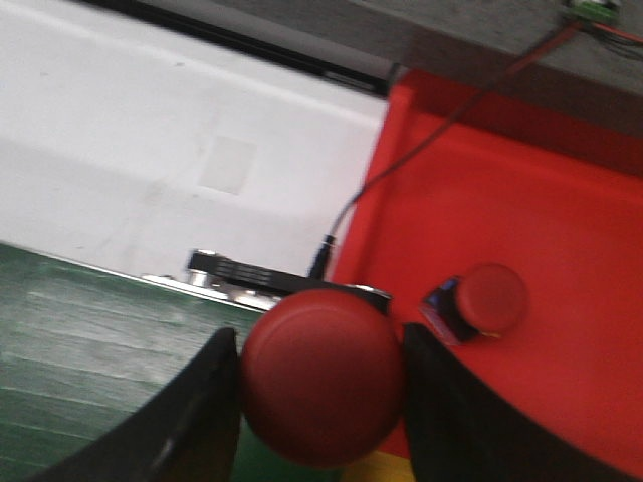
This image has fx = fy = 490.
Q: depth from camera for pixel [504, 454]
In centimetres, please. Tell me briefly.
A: The scene depth at pixel [504, 454] is 6.6 cm.
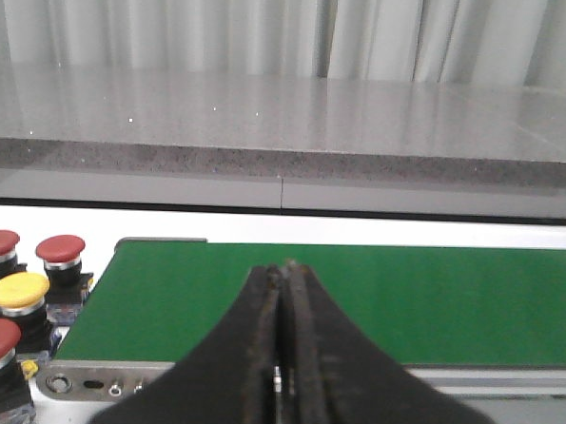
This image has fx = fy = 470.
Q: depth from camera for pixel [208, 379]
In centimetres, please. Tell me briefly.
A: The scene depth at pixel [208, 379] is 6.8 cm.
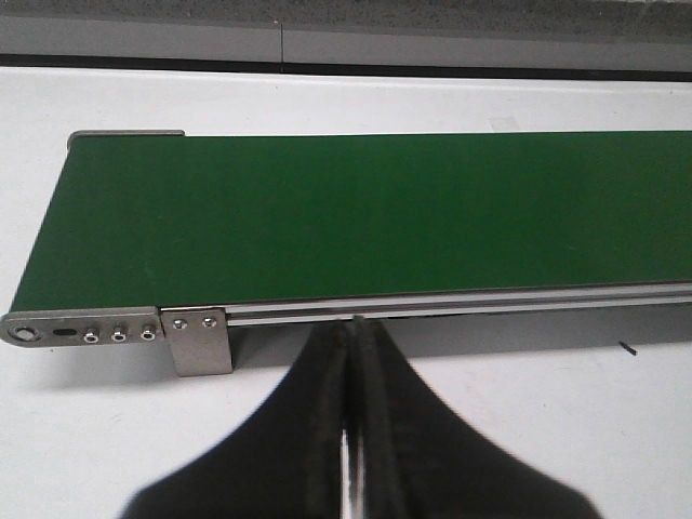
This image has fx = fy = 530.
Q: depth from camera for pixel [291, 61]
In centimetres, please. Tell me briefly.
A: The scene depth at pixel [291, 61] is 58.3 cm.
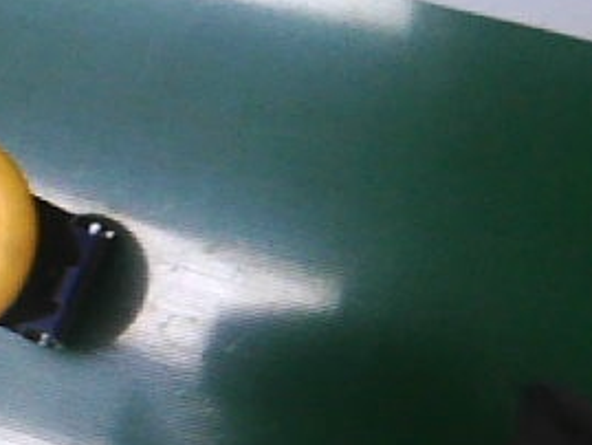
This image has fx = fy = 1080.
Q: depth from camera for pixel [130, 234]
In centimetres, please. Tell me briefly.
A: The scene depth at pixel [130, 234] is 25.2 cm.
